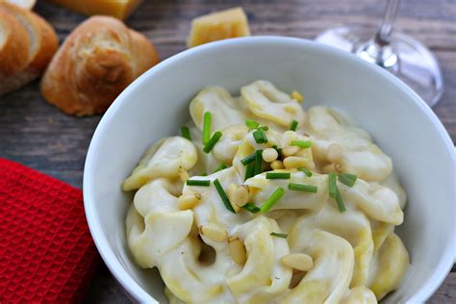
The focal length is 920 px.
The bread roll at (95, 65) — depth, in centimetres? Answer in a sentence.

From the lens, the bread roll at (95, 65) is about 44.5 centimeters away.

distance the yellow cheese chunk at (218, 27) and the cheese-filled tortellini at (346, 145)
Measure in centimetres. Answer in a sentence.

A straight line from the yellow cheese chunk at (218, 27) to the cheese-filled tortellini at (346, 145) would be 11.3 centimeters long.

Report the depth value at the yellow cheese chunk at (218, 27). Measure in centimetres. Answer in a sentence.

The yellow cheese chunk at (218, 27) is at a depth of 46.2 centimeters.

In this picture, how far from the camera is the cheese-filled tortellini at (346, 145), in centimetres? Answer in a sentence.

From the viewpoint of this photo, the cheese-filled tortellini at (346, 145) is 38.2 centimeters away.

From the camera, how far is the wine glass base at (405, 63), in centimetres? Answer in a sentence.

The depth of the wine glass base at (405, 63) is 49.2 centimeters.

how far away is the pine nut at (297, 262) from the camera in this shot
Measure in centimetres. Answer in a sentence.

In camera coordinates, the pine nut at (297, 262) has a depth of 33.9 centimeters.

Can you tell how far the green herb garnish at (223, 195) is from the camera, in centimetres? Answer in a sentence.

The green herb garnish at (223, 195) sits 35.2 centimeters from the camera.

